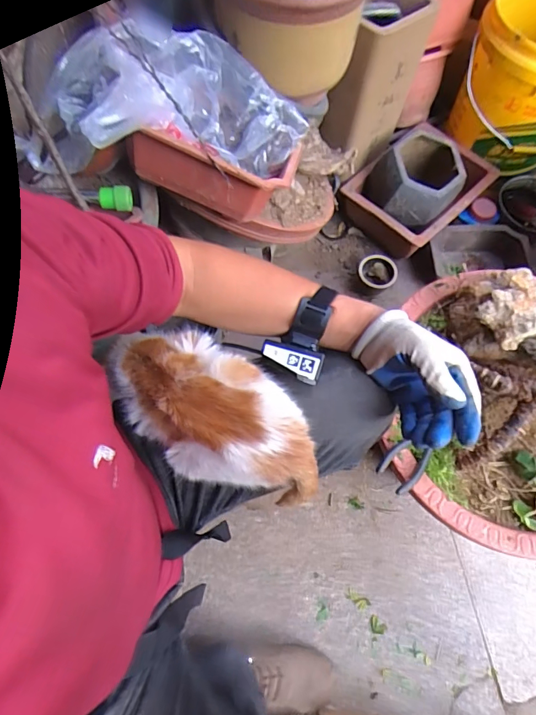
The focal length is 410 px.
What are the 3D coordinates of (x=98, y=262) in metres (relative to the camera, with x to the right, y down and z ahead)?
(-0.125, -0.070, 0.305)

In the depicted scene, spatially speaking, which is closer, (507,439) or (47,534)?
(47,534)

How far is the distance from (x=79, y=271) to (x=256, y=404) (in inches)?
6.92

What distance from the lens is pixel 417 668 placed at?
0.709 m

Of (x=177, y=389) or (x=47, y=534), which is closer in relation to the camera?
(x=47, y=534)

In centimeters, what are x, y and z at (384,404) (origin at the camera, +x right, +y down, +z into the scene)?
(13.1, 5.3, 46.8)

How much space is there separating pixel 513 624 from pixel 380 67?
1041mm

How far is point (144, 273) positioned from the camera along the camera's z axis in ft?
1.191

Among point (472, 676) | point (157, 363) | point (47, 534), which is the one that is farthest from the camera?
point (472, 676)

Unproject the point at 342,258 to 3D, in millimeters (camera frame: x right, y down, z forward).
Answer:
(186, -249, 1039)

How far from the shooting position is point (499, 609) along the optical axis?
743 mm

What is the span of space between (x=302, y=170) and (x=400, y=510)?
70.2cm

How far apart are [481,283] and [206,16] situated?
2.162 feet

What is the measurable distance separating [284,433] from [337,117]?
2.522 ft

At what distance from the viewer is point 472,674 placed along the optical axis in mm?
706

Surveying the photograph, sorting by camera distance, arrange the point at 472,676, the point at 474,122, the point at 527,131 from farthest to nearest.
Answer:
1. the point at 474,122
2. the point at 527,131
3. the point at 472,676

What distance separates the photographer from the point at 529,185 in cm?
98.0

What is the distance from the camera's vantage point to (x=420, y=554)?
77.8cm

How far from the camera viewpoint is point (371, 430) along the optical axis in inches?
18.40

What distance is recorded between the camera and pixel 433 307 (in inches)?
26.75

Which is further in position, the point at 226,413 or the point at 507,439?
the point at 507,439

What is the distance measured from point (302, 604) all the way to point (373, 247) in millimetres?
800

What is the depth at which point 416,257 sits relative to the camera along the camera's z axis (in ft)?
3.345
